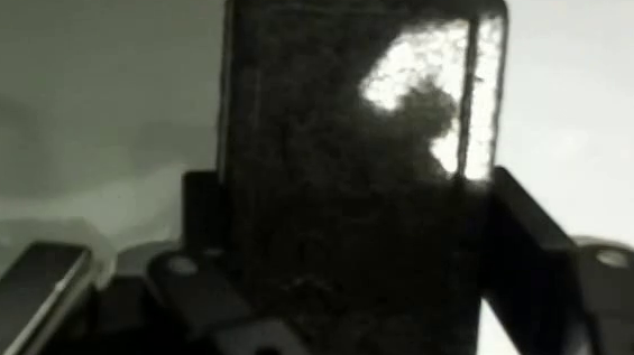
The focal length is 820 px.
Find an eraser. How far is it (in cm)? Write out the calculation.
Pixel: (354, 179)
Edge pixels: (218, 172), (483, 192)
Apparent span = sqrt((483 - 218)^2 + (192 - 172)^2) = 266 px
Physical span ≈ 5.1 cm
Distance = focal length * physical span / apparent span = 820 * 5.1 / 266 = 15.7 cm
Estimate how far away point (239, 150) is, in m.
0.158
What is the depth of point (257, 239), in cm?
15.7
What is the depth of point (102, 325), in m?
0.115
